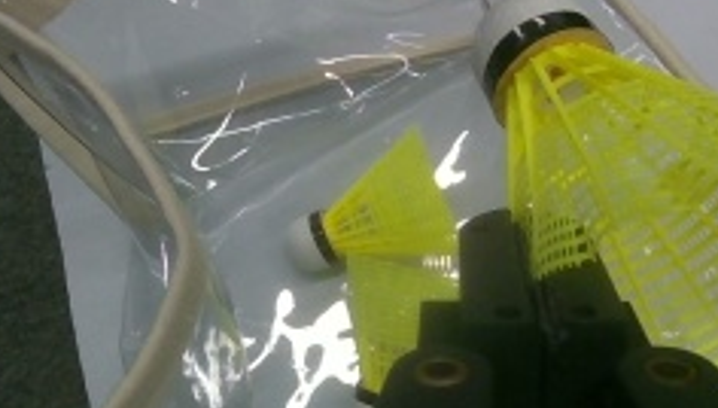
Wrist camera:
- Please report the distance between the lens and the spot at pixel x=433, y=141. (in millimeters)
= 353
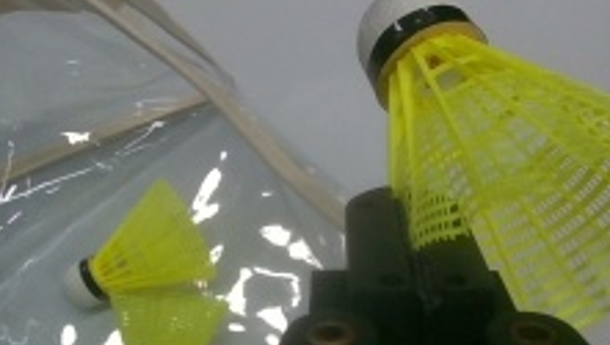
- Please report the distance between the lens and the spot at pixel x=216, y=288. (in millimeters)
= 367
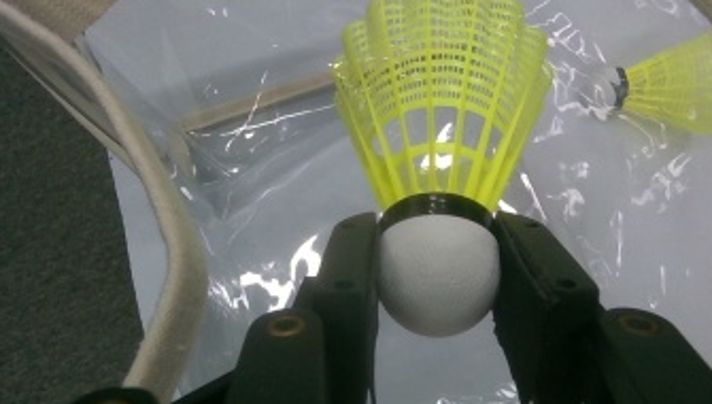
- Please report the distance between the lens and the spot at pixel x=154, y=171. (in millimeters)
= 92
